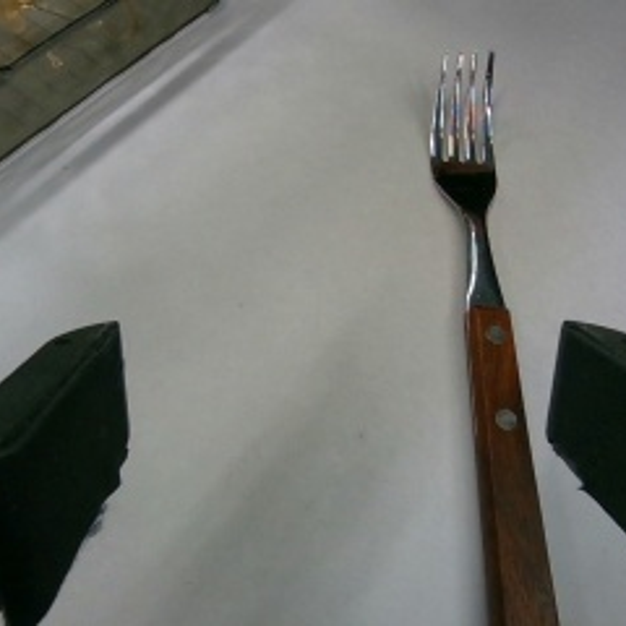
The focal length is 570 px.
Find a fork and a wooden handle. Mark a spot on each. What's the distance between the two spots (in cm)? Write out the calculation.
Fork: pixel (462, 149), depth ≈ 21.8 cm
Wooden handle: pixel (515, 549), depth ≈ 14.5 cm
Gap in the image plane ≈ 12.4 cm
Depth gap = 21.8 - 14.5 = 7.3 cm
Straight-line distance = sqrt(gap in the image plane^2 + depth gap^2) = sqrt(12.4^2 + 7.3^2) = 14.4 cm
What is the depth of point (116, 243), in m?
0.19
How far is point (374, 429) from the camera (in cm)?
16.8
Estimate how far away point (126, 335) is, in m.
0.18
